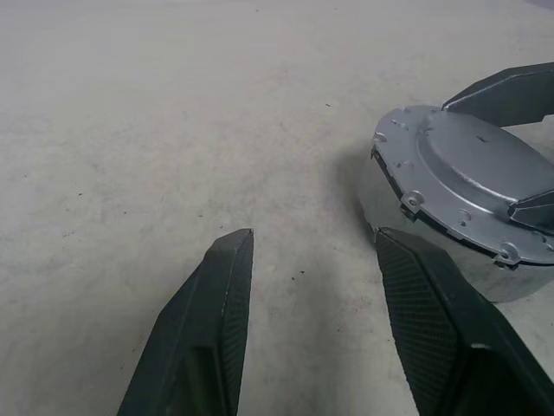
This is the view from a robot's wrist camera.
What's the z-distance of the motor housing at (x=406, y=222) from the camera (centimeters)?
11.8
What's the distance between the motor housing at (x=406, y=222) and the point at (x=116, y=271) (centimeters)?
10.3
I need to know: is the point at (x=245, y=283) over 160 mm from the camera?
no
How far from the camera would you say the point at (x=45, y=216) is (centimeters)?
13.3
